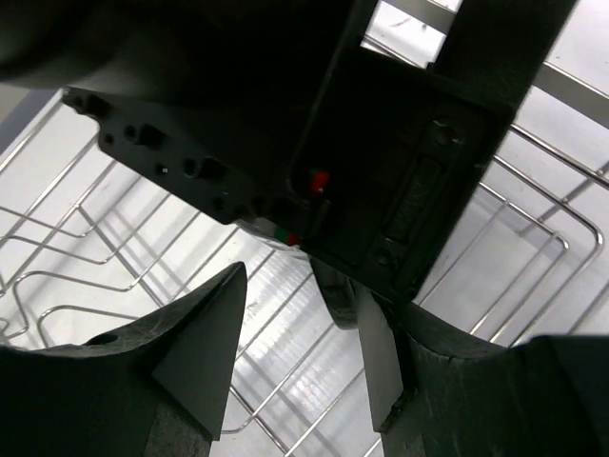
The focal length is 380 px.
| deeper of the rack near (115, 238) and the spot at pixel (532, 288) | The rack near (115, 238). |
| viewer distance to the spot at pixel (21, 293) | 31.0 cm. |
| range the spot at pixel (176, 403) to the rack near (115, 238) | 26.2 cm. |
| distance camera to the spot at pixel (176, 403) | 7.6 cm. |
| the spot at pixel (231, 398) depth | 25.1 cm. |
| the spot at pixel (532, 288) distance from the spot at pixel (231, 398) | 20.6 cm. |
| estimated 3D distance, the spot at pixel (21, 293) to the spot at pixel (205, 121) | 32.9 cm. |
